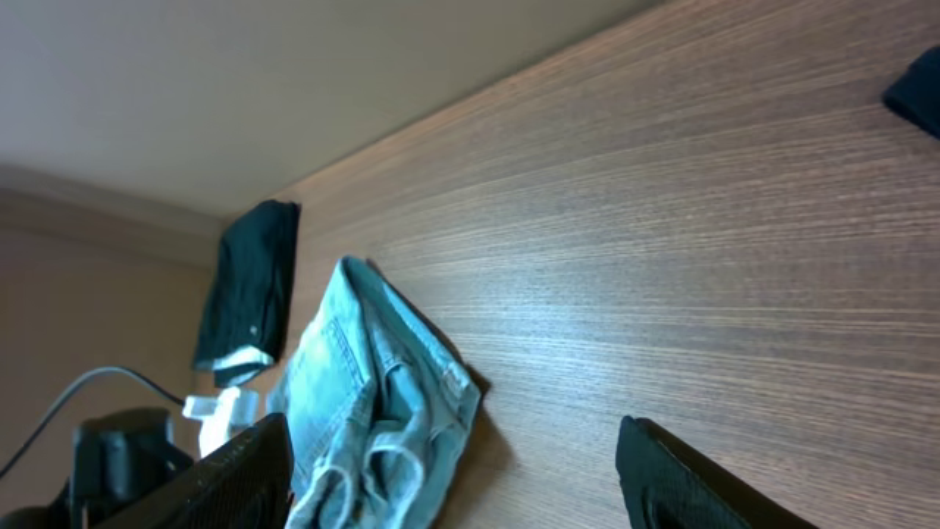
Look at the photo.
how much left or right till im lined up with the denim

left: 3.0 in

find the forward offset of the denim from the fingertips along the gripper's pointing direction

9.7 in

